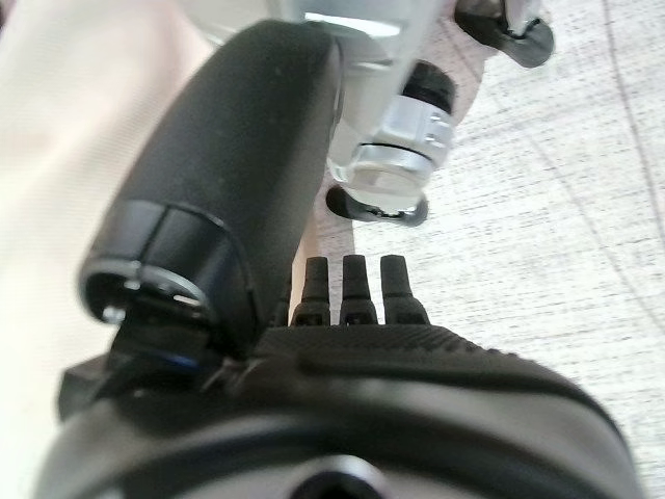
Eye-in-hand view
(1) Which of the two, pixel (478, 298) or pixel (17, 460), is further from the camera? Reply in plain English.
Solution: Pixel (478, 298), I'd say.
(2) What's the as-the-crow-flies distance from pixel (627, 415) to pixel (97, 32), in cm? Reply in plain English.
Solution: Around 90.0 cm.
(3) From this vantage point, how far off is pixel (537, 138), in cm? Reply in plain English.
Solution: 53.6 cm, roughly.
(4) How far off is pixel (537, 138) from pixel (478, 298), in cm? Reply in plain English.
Solution: 29.2 cm
(5) How far is pixel (428, 208) from me, looking through this camera, in cm? Reply in plain English.
Solution: Pixel (428, 208) sits about 58.3 cm away.
(6) Which of these is closer to the viewer: pixel (97, 32) or pixel (592, 80)? Reply in plain English.
Solution: Looks like pixel (97, 32).
